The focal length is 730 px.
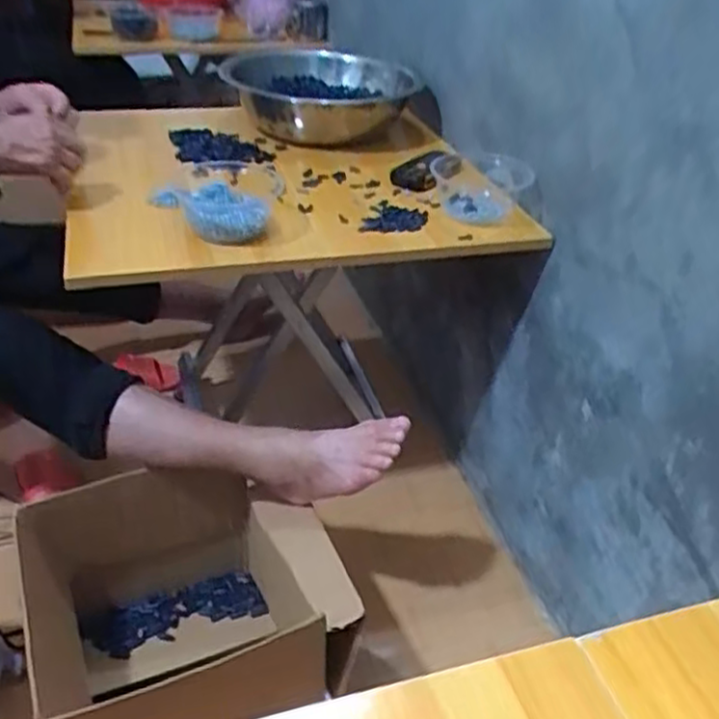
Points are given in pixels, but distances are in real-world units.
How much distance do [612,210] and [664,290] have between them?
0.124 metres

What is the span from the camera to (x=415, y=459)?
130.3cm

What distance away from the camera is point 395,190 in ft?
3.481

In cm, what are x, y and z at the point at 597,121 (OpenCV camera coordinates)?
(27.6, -27.6, 84.8)

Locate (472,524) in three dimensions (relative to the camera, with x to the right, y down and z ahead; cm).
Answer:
(19.1, 27.9, 122.9)

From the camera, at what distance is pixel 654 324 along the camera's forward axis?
0.778 m

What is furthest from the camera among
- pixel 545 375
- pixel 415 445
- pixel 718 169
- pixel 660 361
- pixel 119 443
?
pixel 415 445

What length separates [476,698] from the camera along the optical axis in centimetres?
43.6

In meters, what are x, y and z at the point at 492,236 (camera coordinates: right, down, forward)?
(0.170, -0.158, 0.936)

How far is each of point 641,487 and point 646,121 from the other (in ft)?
1.322

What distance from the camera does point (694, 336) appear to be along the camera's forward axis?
739 millimetres

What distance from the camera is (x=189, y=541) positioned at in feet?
3.120

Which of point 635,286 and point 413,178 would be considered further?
point 413,178

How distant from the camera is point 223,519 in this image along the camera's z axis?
94.2cm

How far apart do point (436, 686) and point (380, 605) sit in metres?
0.663

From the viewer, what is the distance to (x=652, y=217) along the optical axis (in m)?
0.767

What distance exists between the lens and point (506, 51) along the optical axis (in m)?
1.023

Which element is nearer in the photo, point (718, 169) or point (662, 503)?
point (718, 169)

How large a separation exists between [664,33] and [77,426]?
2.545 ft

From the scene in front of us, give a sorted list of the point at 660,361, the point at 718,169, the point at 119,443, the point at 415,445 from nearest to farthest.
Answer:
the point at 718,169
the point at 660,361
the point at 119,443
the point at 415,445

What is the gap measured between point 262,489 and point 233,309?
523 mm

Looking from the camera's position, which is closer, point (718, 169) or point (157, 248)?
point (718, 169)

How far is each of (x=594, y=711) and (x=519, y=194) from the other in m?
0.722
